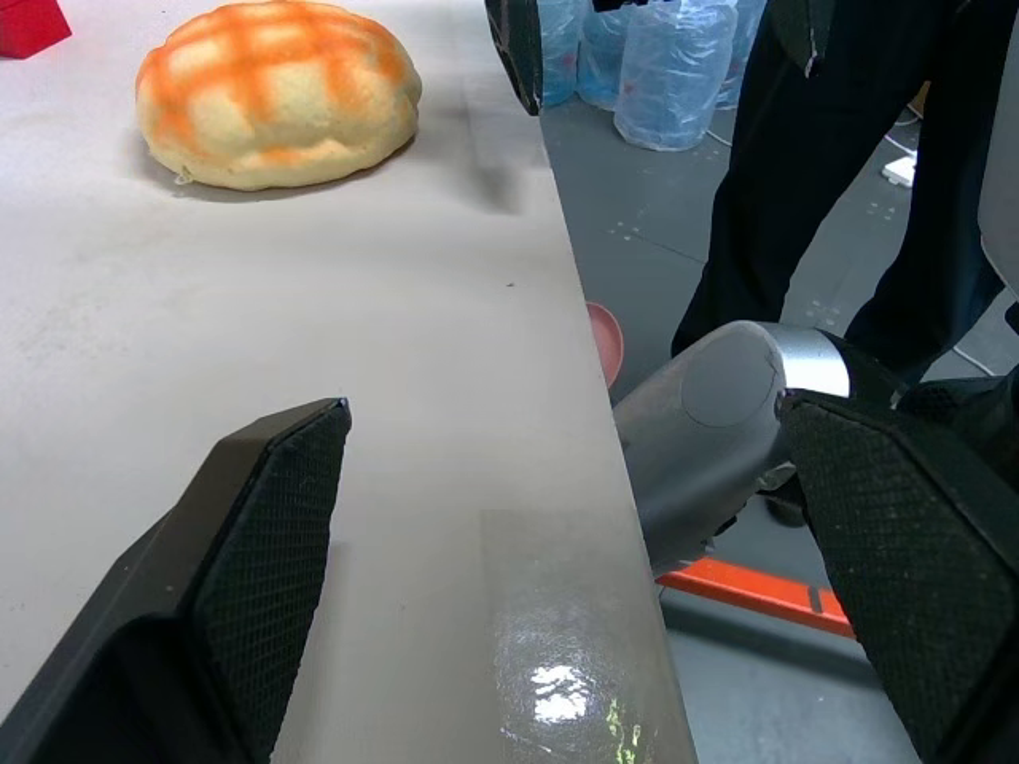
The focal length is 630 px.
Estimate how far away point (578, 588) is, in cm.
11.8
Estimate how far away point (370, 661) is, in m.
0.107
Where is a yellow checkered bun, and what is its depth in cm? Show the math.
Location: (277, 93)
Edges: (136, 96), (419, 96)
Apparent span = 419 - 136 = 283 px
Real span: about 8.9 cm
Distance = focal length * real span / apparent span = 630 * 8.9 / 283 = 19.8 cm
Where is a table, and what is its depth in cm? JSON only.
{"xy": [319, 349], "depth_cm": 15.5}
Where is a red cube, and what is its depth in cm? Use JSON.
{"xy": [29, 26], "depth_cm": 26.0}
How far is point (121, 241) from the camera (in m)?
0.183
